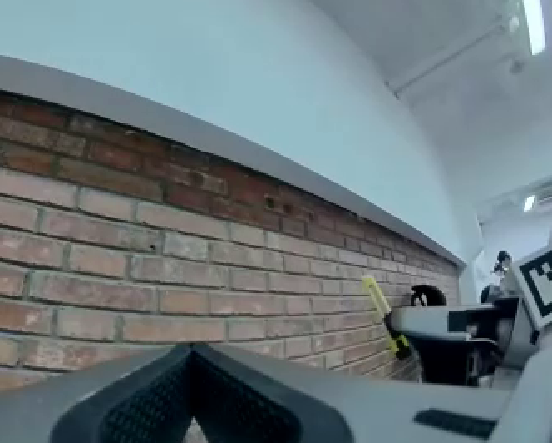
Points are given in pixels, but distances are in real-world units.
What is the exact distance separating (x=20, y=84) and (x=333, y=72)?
1247 millimetres

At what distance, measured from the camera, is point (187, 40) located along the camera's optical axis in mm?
502

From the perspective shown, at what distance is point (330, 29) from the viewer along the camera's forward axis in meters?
1.54

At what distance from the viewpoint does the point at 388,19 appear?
1.85 metres

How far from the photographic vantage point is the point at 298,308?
0.72 m

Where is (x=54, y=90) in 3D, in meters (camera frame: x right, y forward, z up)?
(-0.377, 0.296, 0.244)

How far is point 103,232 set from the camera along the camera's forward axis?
1.280 feet

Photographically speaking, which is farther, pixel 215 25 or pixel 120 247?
pixel 215 25

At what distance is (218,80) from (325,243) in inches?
24.30

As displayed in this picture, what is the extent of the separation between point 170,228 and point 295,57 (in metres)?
0.82

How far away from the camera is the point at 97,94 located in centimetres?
33.7

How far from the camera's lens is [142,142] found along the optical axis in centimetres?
49.5

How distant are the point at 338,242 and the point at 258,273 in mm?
424

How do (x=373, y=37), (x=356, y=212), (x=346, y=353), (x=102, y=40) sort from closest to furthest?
(x=102, y=40) < (x=346, y=353) < (x=356, y=212) < (x=373, y=37)

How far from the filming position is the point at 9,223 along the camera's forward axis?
0.859ft

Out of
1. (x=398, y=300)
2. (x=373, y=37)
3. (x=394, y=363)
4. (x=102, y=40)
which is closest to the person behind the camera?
(x=102, y=40)

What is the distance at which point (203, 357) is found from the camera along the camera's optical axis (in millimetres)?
94

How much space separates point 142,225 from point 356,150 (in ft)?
2.75

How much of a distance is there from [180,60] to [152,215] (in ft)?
1.16

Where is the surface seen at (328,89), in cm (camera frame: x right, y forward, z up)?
(24.1, 101.2, 53.7)

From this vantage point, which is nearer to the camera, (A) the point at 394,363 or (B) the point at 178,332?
(B) the point at 178,332

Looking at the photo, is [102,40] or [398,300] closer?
[102,40]

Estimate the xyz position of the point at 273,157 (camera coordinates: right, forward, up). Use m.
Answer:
(-0.002, 0.621, 0.157)
